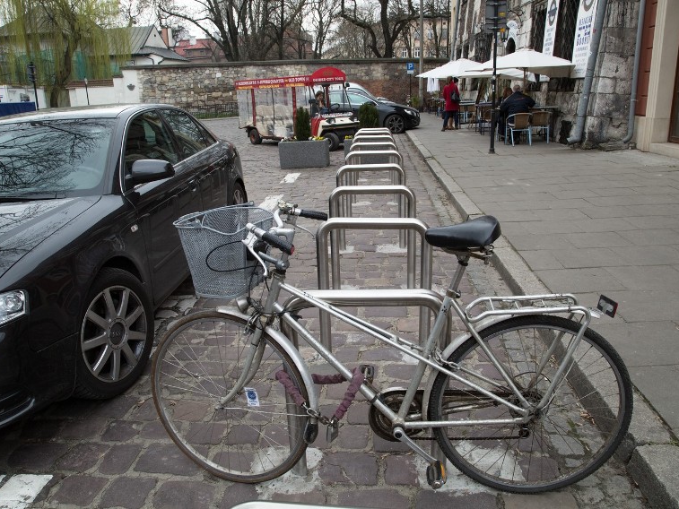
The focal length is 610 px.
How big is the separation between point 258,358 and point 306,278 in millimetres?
3138

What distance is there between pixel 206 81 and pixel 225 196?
36.6 m

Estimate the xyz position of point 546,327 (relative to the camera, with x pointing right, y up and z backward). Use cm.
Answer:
(87, -31, -253)

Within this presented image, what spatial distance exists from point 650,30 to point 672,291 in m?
9.73

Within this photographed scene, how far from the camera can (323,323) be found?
3.45 metres

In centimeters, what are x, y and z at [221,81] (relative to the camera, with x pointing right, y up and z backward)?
(-785, 1145, -4027)

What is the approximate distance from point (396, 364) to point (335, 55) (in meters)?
67.5

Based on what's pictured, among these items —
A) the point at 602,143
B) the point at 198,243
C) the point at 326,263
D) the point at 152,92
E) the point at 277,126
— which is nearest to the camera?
the point at 198,243

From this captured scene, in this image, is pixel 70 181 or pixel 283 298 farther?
pixel 70 181

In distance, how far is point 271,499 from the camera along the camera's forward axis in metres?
2.72

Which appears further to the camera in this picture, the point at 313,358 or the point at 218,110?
the point at 218,110

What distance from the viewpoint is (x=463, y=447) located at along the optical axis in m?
2.79

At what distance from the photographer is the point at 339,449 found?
122 inches

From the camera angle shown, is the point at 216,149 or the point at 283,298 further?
the point at 216,149

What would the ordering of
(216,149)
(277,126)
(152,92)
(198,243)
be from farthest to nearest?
(152,92) > (277,126) > (216,149) > (198,243)

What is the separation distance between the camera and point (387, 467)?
2.94 metres

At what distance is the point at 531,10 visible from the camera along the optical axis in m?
17.9

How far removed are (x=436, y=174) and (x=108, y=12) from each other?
1262 inches

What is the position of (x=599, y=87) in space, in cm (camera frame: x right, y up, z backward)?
(563, 362, -1306)

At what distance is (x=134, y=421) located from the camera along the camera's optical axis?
11.2 ft

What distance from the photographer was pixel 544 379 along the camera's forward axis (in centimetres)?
269

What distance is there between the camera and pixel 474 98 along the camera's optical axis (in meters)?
28.6

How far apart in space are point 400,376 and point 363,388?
1.25 m
